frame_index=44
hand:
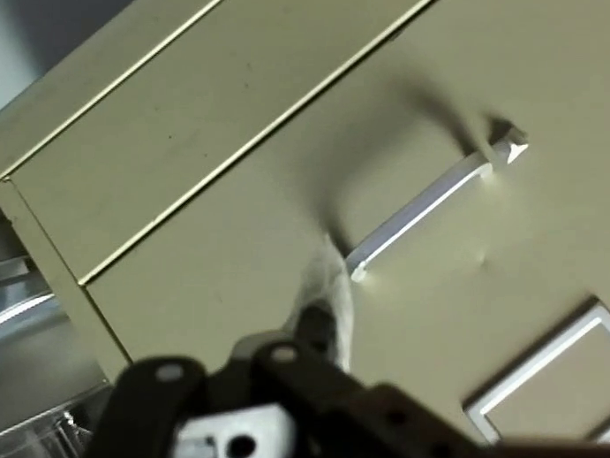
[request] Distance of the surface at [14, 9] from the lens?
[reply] Roughly 46.3 cm.
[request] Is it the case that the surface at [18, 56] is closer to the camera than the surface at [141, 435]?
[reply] No.
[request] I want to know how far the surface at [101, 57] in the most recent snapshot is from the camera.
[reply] Roughly 40.5 cm.
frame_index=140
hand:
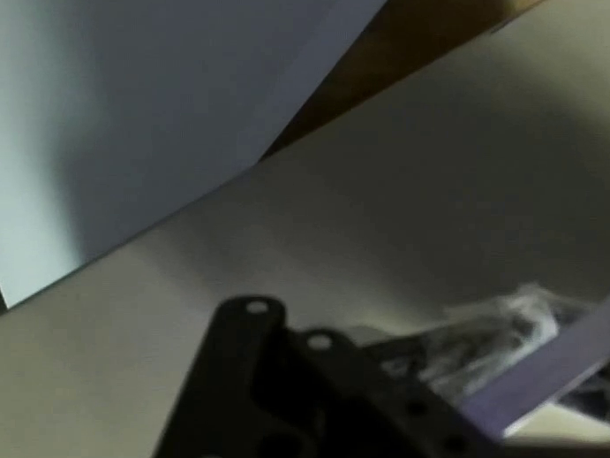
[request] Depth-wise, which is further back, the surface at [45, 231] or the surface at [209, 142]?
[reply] The surface at [45, 231].
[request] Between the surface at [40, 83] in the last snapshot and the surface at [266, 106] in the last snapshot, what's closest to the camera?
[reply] The surface at [266, 106] in the last snapshot.
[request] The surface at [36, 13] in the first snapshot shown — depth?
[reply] Roughly 45.5 cm.
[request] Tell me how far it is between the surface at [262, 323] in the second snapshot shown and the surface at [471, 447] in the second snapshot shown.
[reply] Roughly 5.3 cm.
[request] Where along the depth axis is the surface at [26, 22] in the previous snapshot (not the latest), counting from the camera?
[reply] Roughly 46.2 cm.
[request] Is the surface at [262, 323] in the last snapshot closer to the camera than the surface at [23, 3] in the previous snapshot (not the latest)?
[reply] Yes.
